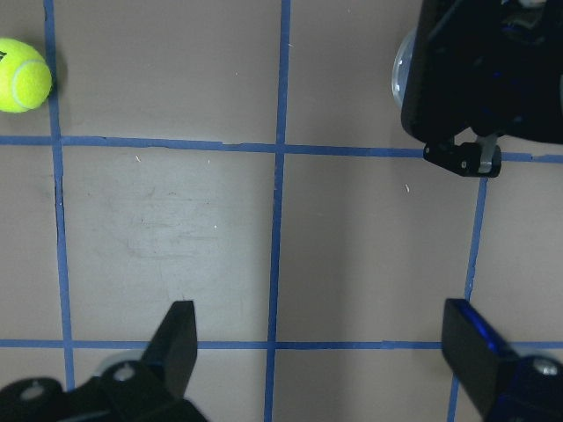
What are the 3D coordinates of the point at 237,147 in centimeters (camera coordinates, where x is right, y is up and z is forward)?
(-5.5, 6.8, 44.8)

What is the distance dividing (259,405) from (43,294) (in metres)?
0.287

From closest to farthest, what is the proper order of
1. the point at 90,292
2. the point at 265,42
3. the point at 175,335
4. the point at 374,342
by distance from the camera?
1. the point at 175,335
2. the point at 265,42
3. the point at 90,292
4. the point at 374,342

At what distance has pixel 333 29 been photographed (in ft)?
1.419

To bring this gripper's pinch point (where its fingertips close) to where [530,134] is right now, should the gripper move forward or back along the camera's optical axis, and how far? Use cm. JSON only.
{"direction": "forward", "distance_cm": 4.5}

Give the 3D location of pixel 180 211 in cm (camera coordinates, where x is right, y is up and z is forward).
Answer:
(-12.0, -0.2, 45.7)

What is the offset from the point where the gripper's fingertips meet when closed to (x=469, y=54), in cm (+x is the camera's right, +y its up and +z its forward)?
(8.0, 11.7, 4.8)

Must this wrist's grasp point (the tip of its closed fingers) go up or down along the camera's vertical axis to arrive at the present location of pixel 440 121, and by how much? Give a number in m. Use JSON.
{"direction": "up", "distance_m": 0.086}

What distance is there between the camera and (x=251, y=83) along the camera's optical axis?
436mm

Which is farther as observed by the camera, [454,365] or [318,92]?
[318,92]

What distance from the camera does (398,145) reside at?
18.13 inches

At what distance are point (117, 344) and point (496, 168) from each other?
439 mm

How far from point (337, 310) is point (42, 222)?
347mm

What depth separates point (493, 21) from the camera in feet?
0.649

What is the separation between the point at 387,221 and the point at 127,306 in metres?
0.316

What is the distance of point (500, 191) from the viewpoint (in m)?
0.480

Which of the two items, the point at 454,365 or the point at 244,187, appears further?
the point at 244,187

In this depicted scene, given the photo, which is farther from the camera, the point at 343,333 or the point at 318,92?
the point at 343,333

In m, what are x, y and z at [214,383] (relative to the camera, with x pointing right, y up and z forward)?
(-0.091, -0.212, 0.500)

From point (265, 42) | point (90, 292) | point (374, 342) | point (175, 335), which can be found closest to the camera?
point (175, 335)

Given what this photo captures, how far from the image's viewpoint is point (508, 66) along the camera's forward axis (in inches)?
8.09

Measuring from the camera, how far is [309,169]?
1.504 feet

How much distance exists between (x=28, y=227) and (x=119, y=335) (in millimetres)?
157

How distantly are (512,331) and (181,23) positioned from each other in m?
0.529

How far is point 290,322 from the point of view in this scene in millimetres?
492

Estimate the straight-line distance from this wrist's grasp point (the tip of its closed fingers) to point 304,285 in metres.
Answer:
0.329

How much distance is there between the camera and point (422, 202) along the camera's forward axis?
47.6cm
